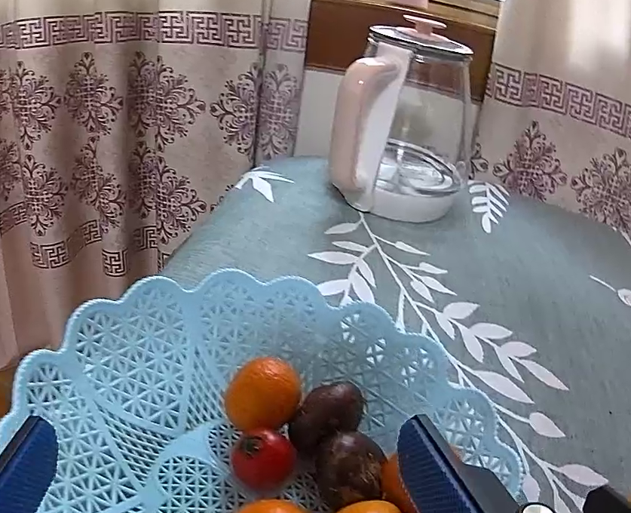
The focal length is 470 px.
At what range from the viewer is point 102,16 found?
1.849 ft

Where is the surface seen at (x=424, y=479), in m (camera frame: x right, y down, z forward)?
(0.027, 0.051, 0.098)

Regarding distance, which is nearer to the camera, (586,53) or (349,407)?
(349,407)

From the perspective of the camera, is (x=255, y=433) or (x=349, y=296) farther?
(x=349, y=296)

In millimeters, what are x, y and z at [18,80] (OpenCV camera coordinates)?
(-452, -295, 588)

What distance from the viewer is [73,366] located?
0.177 m

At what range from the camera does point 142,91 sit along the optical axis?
2.177 feet

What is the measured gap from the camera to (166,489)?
0.597ft

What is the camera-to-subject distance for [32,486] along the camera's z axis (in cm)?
8.0

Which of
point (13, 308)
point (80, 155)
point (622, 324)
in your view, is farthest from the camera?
point (13, 308)

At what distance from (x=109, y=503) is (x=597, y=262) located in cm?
54.5

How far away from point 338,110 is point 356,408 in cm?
27.8

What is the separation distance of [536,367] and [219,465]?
0.243 metres

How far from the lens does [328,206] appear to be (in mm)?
478

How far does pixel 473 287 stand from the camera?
15.42 inches

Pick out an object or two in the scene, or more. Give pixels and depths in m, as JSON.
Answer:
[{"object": "red tomato", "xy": [264, 457], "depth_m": 0.185}, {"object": "light blue lattice basket", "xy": [124, 361], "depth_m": 0.205}]

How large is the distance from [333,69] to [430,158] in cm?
24.4

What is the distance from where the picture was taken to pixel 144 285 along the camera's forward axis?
0.713 feet
